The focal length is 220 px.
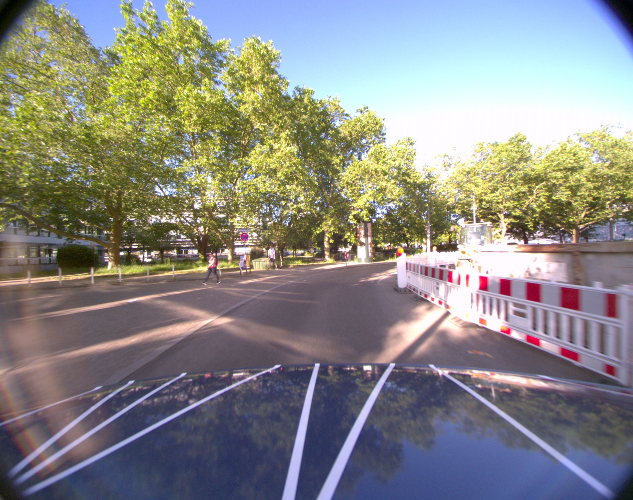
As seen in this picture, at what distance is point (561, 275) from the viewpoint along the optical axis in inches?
135

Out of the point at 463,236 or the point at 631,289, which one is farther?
the point at 463,236

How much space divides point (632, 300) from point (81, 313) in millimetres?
11476

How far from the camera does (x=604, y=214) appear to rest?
94.5 feet

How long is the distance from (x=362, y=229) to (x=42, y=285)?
2327 centimetres

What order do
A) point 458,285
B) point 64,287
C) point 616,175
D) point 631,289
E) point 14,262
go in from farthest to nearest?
point 14,262, point 616,175, point 64,287, point 458,285, point 631,289

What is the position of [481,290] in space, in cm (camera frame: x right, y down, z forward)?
(284, 66, 386)

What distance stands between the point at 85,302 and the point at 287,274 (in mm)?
9293

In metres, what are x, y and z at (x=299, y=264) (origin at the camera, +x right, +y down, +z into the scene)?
(-1.80, 1.20, 21.51)

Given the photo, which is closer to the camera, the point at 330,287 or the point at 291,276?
the point at 330,287

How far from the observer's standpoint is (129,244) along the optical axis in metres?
44.6

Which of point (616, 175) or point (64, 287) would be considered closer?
point (64, 287)

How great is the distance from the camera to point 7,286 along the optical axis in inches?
527

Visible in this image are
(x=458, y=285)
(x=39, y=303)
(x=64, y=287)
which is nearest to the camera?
(x=458, y=285)

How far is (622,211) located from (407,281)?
42961 millimetres

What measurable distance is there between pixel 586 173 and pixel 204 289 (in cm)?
3986

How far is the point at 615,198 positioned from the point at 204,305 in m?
46.1

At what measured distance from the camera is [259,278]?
1321 cm

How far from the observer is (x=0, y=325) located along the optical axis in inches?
228

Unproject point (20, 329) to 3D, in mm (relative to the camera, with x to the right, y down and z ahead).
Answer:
(-7109, 1851, 5322)

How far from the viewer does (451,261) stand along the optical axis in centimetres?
1745

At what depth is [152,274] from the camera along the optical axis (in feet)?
56.1

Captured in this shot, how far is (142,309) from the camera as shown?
6.78 meters
